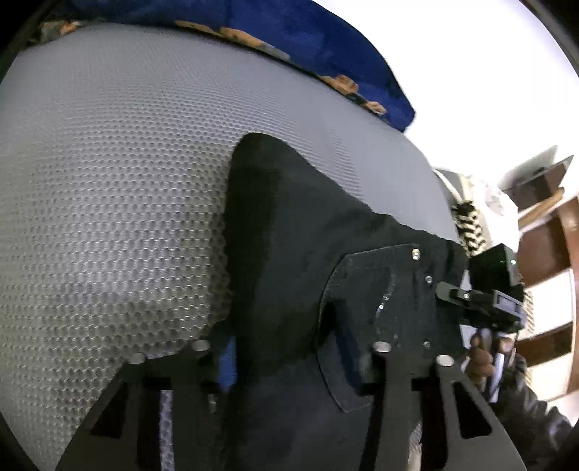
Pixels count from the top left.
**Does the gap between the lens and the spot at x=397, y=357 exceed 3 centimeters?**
yep

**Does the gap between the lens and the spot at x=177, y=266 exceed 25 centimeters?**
nope

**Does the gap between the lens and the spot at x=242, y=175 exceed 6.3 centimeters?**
yep

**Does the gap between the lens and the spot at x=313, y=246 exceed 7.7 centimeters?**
yep

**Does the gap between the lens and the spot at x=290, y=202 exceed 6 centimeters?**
yep

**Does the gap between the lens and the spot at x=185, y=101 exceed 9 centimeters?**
yep

